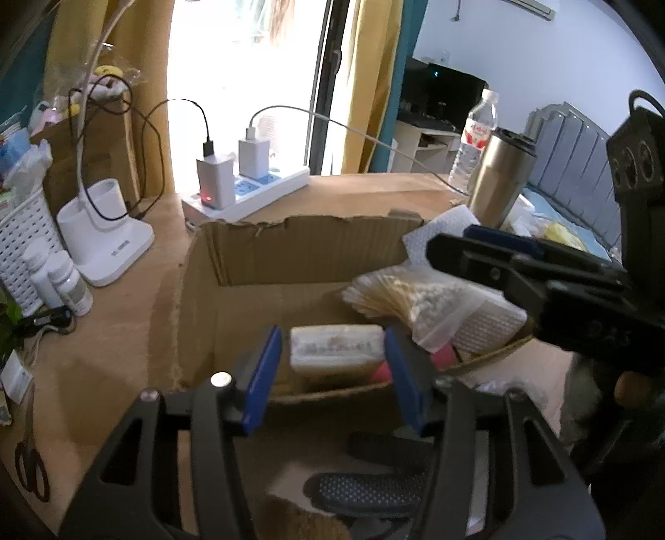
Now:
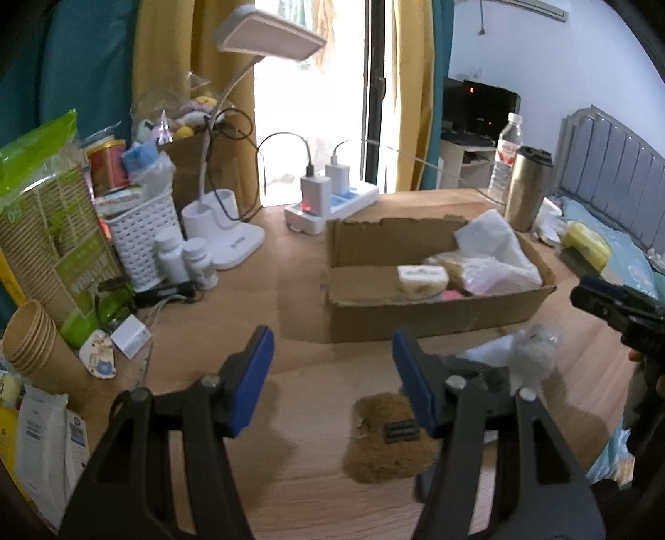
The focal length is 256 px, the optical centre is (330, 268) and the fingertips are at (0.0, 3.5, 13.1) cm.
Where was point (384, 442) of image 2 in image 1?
out of view
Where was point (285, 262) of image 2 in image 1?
[169, 275]
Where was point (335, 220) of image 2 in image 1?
[216, 222]
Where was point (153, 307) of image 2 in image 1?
[33, 339]
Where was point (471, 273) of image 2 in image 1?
[425, 312]
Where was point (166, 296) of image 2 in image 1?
[41, 327]
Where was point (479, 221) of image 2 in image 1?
[441, 221]
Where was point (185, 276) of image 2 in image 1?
[58, 300]
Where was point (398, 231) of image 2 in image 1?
[315, 235]
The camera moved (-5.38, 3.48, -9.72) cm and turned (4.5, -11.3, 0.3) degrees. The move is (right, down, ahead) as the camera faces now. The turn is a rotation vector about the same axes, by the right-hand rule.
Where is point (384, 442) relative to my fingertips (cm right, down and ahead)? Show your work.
In image 1: out of view, so can't triangulate
Depth by eye ≈ 14.4 cm
Right of the camera ≈ 3.7 cm
Down from the camera ≈ 12.0 cm
From the fingertips = (right, down, depth) − fingertips = (3.7, 12.0, 14.4) − (0.0, 3.5, 13.1) = (3.7, 8.5, 1.3) cm
Is that point where the fingertips would close? no
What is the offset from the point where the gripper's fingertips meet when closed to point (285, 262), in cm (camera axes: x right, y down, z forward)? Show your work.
In image 1: (169, 275)
Lens distortion: too large to triangulate
Depth by eye ≈ 33.9 cm
Right of the camera = (x − centre x) × depth / focal length = (285 − 330) × 33.9 / 256 = -6.0 cm
Down from the camera = (y − centre y) × depth / focal length = (262 − 268) × 33.9 / 256 = -0.8 cm
From the fingertips = (right, down, depth) − fingertips = (-6.0, -0.8, 33.9) − (0.0, 3.5, 13.1) = (-6.0, -4.3, 20.8) cm
Is that point where the fingertips would close? no
